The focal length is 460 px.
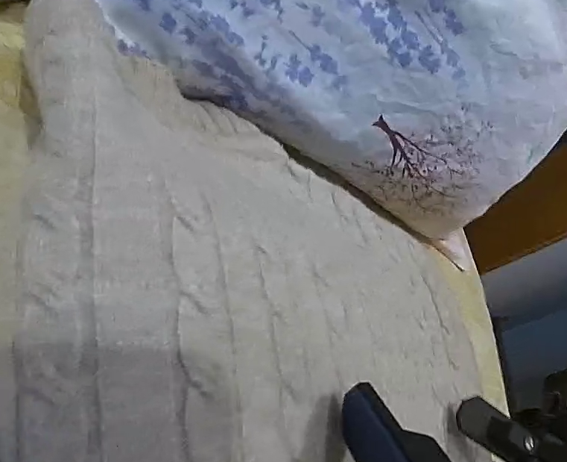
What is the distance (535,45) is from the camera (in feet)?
0.743

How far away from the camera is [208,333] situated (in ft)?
0.313

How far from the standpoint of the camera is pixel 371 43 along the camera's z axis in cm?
19.4

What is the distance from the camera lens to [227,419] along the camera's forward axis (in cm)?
8.9

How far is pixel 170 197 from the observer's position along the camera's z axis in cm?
10.9

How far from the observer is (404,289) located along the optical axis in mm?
203

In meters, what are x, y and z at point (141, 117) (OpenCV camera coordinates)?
(-0.040, -0.033, 0.125)

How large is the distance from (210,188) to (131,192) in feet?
0.106

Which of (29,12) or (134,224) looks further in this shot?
(29,12)

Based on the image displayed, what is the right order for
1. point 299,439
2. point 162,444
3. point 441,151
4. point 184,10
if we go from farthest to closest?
point 441,151 → point 184,10 → point 299,439 → point 162,444

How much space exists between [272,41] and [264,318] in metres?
0.117

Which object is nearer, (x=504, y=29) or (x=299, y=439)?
(x=299, y=439)

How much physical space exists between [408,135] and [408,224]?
120mm

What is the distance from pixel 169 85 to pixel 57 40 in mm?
62

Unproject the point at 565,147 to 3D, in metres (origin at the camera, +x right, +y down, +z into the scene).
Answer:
(0.993, -0.303, 1.357)

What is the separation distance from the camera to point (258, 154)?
0.619ft

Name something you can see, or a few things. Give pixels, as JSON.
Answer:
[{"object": "folded beige cable-knit sweater", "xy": [188, 272]}]

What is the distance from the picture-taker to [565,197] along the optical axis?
1.352 metres
